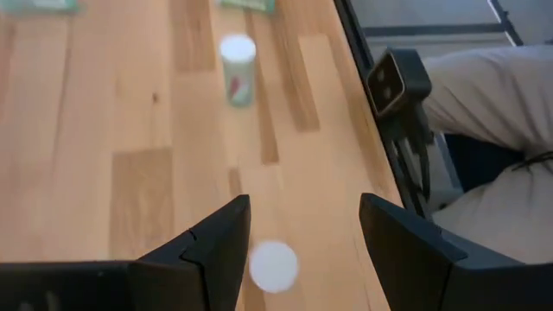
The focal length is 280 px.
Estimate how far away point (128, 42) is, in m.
0.264
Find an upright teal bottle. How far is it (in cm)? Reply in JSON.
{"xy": [238, 70], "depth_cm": 20.6}
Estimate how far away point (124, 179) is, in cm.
21.7
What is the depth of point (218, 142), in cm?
23.8
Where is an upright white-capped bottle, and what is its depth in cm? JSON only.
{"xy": [273, 265], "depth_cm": 15.0}
